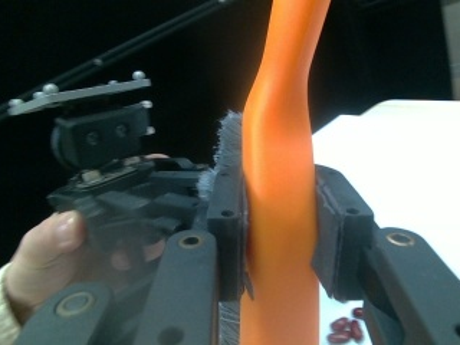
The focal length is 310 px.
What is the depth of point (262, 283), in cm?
8.7
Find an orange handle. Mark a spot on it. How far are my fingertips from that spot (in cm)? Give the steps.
Where the fingertips would meet: at (272, 195), depth ≈ 11.2 cm
Orange handle: at (282, 144), depth ≈ 8.5 cm
Forward = object depth - fingertip depth = 8.5 - 11.2 = -2.7 cm
Right of the fingertips ≈ 0.0 cm
Down from the fingertips ≈ -1.6 cm
Straight-line distance = sqrt(forward^2 + right^2 + down^2) = sqrt((-2.7)^2 + 0.0^2 + (-1.6)^2) = 3.1 cm
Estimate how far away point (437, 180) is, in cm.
32.0
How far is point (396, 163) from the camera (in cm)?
37.8
